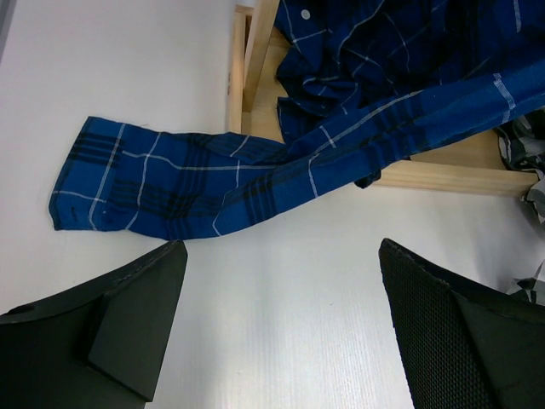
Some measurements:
pixel (461,48) depth value: 29.3 centimeters.
pixel (415,29) depth (from camera): 37.7 centimeters.
pixel (319,274) to pixel (113,358) dist: 33.4 centimeters.
